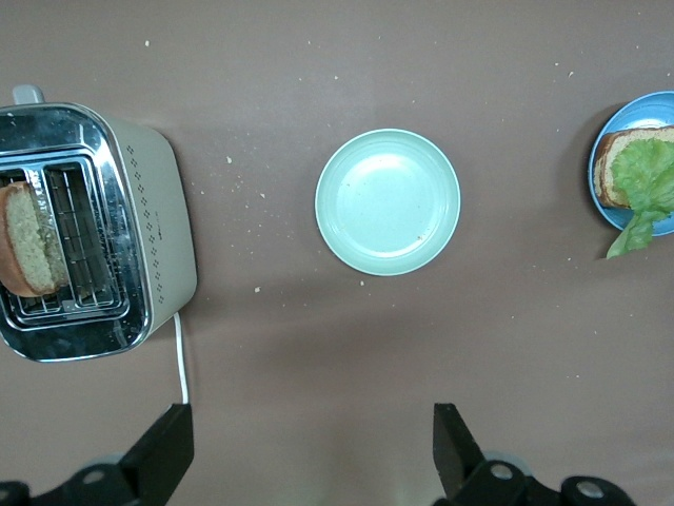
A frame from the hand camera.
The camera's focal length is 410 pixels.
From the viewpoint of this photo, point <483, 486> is 9.8 centimetres away.
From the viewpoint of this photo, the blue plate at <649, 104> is 56.3 centimetres away.
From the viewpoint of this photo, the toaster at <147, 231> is 41.9 centimetres away.
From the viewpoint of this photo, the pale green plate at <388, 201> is 57.0 centimetres away.
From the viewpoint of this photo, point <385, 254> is 58.2 centimetres away.
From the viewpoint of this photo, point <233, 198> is 56.4 centimetres away.
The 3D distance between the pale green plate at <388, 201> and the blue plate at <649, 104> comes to 38.7 centimetres.
